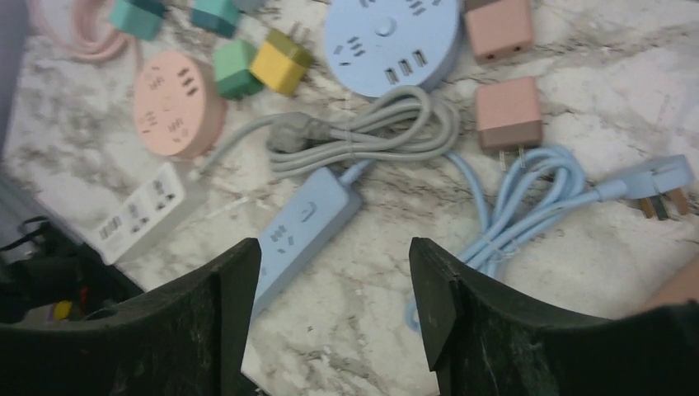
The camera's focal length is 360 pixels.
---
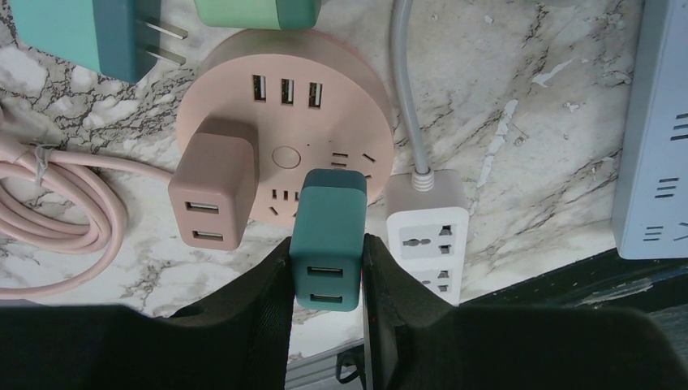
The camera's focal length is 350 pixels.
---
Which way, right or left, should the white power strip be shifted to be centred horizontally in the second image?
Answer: Left.
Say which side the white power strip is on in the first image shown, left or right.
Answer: Left.
